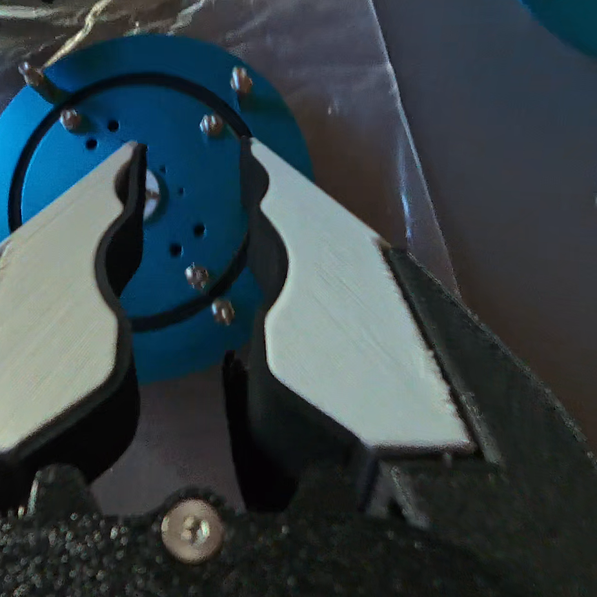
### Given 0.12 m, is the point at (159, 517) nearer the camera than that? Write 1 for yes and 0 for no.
1

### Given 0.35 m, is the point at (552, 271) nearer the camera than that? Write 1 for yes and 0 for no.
1

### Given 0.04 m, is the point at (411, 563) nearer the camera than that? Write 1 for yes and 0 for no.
0

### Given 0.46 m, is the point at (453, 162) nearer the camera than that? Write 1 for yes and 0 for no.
1

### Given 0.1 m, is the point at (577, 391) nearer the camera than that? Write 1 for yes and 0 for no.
0

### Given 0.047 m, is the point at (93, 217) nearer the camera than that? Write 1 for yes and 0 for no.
0

